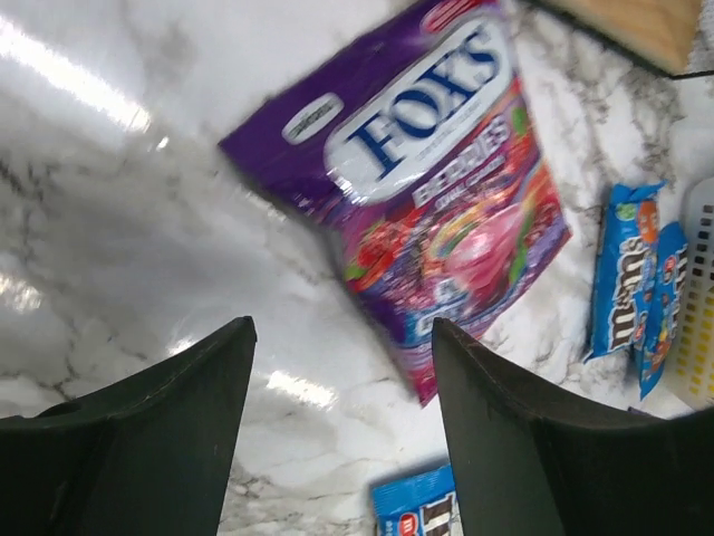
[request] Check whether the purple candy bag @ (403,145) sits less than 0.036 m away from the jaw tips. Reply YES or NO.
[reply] NO
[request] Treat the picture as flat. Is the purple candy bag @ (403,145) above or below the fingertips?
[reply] above
